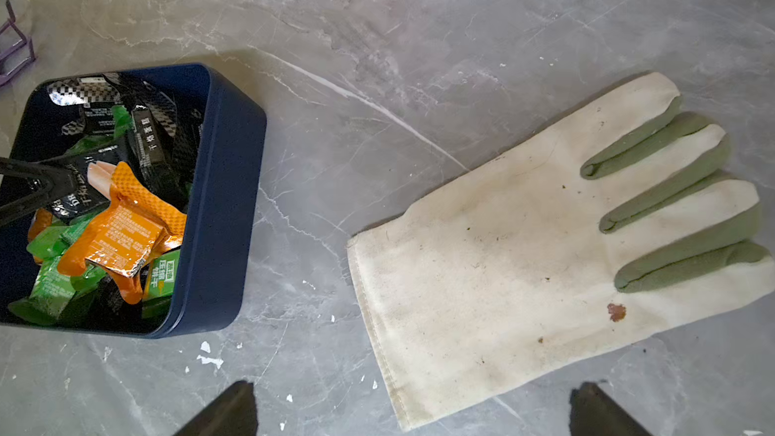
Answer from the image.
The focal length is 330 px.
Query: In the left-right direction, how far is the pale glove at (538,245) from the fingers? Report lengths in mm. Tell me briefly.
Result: Taken left-right from the claw, the pale glove at (538,245) is located 86 mm right.
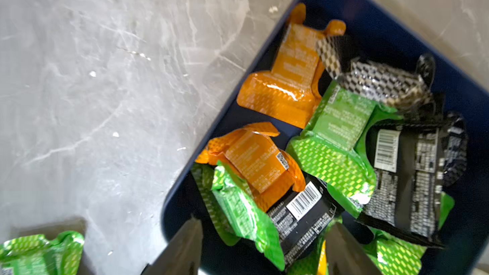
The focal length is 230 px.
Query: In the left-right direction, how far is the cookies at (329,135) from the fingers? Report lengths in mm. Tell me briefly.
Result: Taken left-right from the claw, the cookies at (329,135) is located 53 mm right.
